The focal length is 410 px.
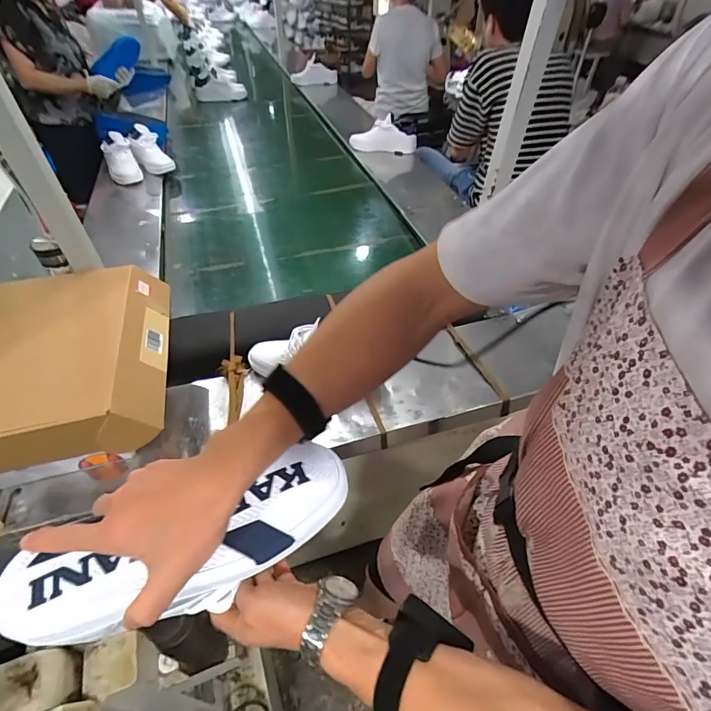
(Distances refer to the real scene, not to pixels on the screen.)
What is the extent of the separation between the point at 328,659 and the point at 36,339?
630mm

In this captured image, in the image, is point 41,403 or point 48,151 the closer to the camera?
point 41,403

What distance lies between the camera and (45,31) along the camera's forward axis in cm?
166.3

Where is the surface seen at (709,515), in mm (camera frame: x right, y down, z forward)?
(148, 67, 173)

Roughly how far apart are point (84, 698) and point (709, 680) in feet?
1.981

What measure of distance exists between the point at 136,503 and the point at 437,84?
261.0 cm

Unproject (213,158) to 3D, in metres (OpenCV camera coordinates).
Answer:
(-0.628, -0.869, 1.824)

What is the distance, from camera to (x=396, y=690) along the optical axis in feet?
1.022

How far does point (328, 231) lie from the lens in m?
1.371

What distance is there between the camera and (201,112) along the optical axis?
7.797ft

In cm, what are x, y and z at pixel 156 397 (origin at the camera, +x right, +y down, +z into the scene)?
(-31.2, 6.6, 64.7)

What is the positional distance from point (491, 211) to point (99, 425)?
0.562 m

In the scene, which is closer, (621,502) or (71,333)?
(621,502)

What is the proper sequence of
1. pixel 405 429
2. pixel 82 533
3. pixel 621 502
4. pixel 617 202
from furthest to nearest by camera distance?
1. pixel 405 429
2. pixel 82 533
3. pixel 617 202
4. pixel 621 502

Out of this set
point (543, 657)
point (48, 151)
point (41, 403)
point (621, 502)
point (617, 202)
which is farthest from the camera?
point (48, 151)

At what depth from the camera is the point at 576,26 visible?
165.5cm

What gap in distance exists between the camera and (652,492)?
196 mm

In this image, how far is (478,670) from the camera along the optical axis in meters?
0.307

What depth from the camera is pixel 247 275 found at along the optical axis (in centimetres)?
118.8

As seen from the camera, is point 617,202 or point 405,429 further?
point 405,429

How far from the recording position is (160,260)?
46.44 inches

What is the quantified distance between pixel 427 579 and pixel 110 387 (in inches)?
22.20

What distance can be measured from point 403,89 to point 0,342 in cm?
217.5
